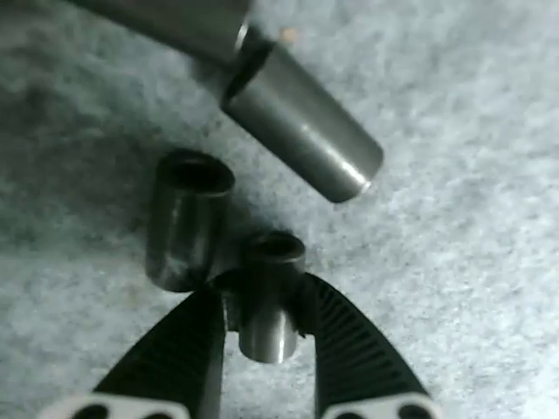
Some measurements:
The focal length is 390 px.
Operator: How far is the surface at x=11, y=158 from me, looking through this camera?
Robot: 9.9 centimeters.
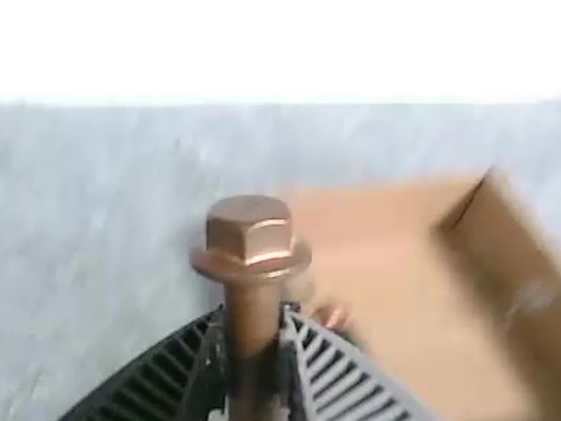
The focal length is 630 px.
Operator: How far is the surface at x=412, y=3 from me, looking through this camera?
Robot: 47.1 centimeters.
